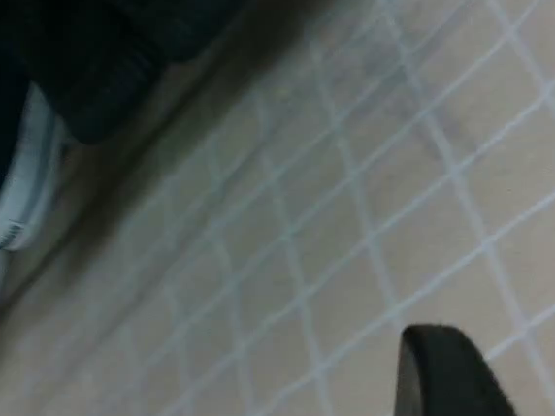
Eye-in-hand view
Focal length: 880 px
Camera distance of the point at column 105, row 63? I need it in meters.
0.454 m
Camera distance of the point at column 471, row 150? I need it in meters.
0.360 m
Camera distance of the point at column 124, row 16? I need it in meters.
0.450 m
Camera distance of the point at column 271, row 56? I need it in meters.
0.523 m
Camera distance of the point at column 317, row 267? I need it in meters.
0.408 m
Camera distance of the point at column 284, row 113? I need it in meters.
0.483 m
